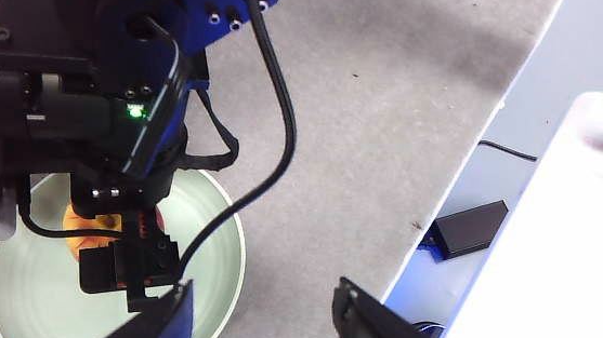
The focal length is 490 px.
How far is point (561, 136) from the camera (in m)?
0.436
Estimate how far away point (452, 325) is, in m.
0.370
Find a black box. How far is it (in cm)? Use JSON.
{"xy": [468, 228], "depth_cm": 120.9}
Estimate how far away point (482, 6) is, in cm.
51.4
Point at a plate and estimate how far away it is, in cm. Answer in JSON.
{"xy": [219, 248], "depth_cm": 41.2}
